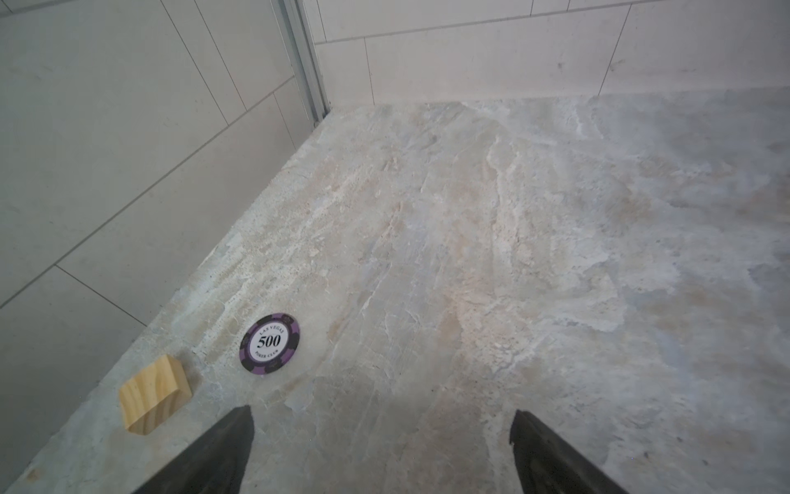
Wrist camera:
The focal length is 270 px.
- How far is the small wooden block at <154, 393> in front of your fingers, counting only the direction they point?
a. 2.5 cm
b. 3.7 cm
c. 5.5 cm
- c
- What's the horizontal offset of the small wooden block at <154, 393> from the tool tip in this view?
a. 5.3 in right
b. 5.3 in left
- b
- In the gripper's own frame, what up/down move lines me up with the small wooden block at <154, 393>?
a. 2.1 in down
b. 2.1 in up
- a
